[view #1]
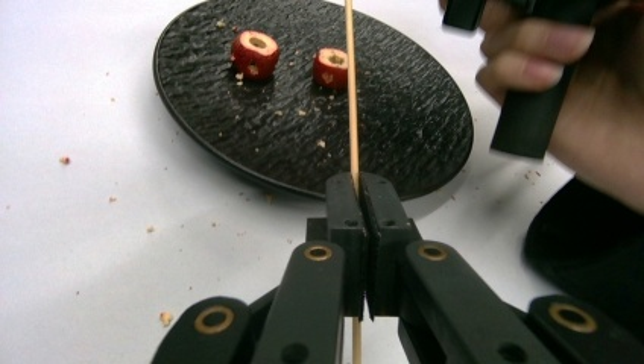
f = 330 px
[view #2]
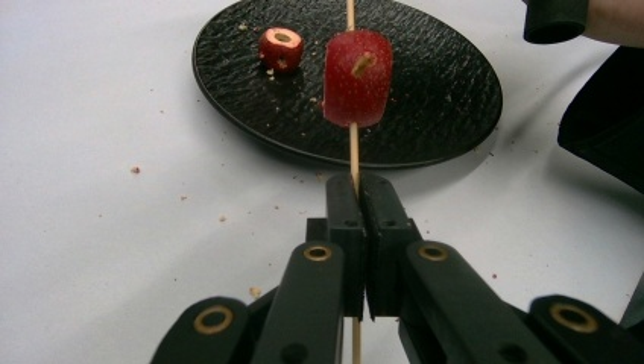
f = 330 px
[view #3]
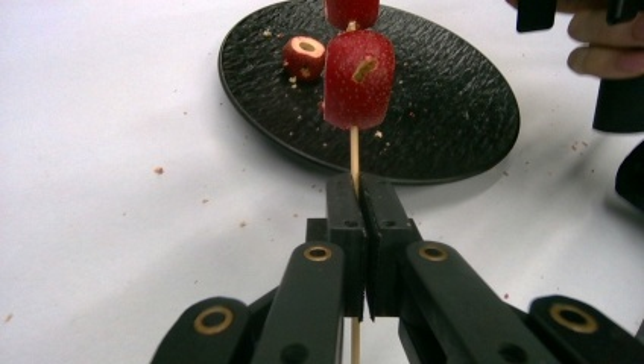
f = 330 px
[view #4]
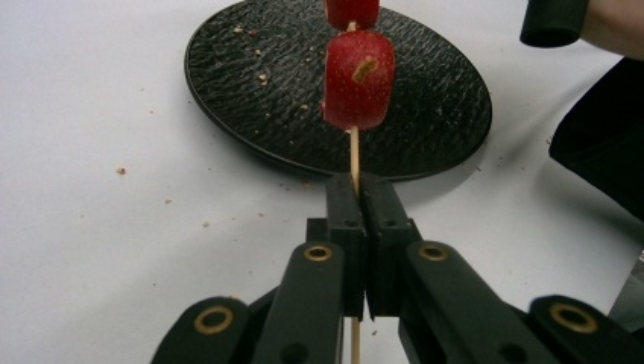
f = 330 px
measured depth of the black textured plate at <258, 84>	21.6cm.
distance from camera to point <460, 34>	33.7cm.
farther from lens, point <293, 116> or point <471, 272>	Point <293, 116>.
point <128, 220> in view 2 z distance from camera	15.5cm.
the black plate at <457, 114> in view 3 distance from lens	22.8cm.
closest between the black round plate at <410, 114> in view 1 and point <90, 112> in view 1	Point <90, 112> in view 1.
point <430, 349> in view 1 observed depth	6.6cm.
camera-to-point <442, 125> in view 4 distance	21.5cm.
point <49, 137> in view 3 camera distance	18.0cm.
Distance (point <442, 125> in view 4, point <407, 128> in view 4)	2.4cm.
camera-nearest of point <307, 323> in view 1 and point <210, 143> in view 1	Point <307, 323> in view 1.
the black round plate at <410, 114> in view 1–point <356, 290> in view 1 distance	17.7cm.
